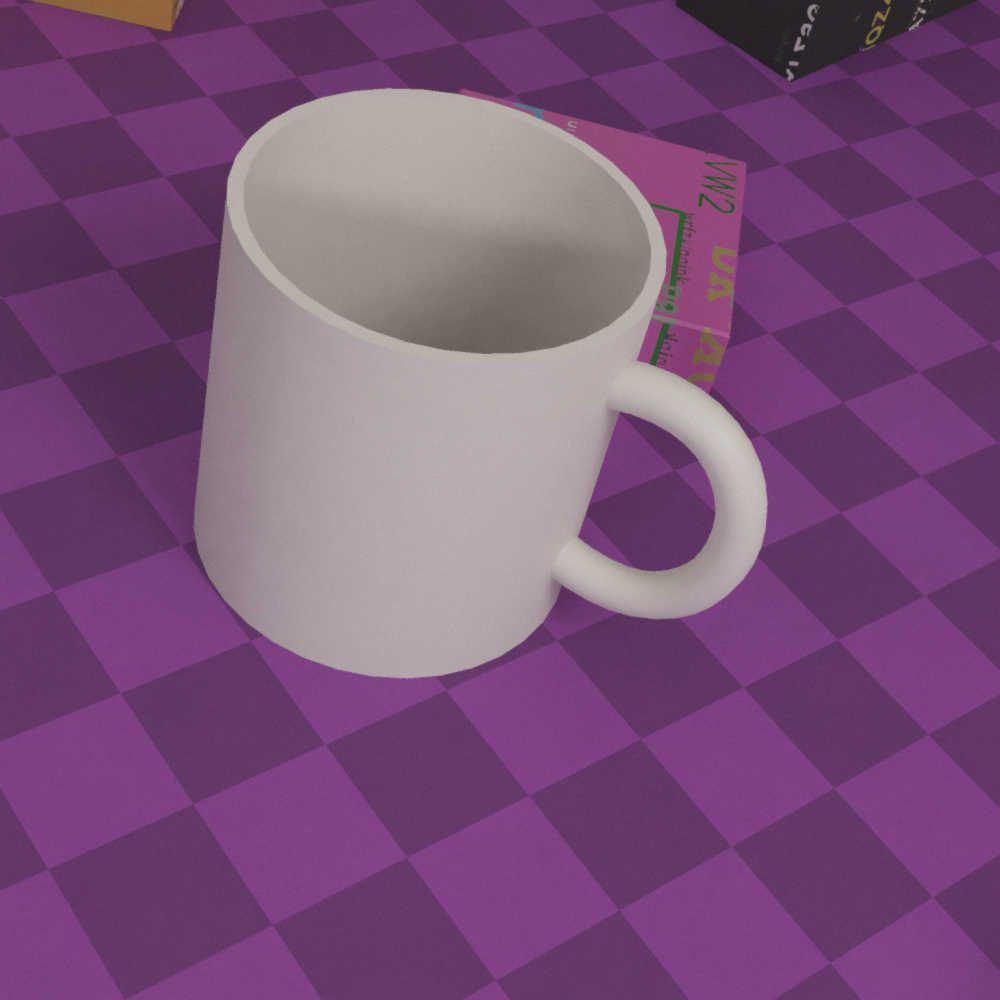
Query: What's the distance to point (627, 770) from the camera position (mm)?
Result: roughly 353 mm
Query: Next, the distance between point (826, 437) and the mug at pixel (424, 450). Use mm.
Result: roughly 160 mm
Query: Say which is nearer to the lens: point (225, 548) or point (826, 437).
Result: point (225, 548)
